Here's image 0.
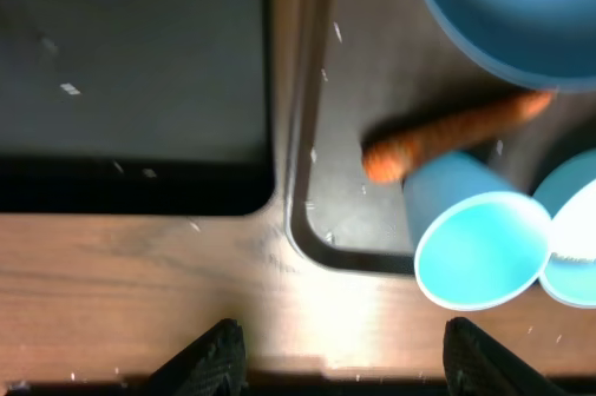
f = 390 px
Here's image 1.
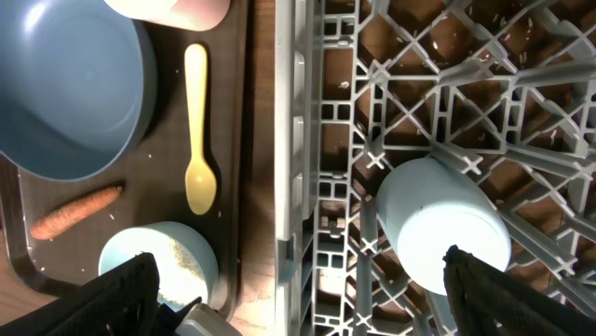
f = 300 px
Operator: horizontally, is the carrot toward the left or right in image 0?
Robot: right
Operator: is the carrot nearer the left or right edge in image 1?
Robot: left
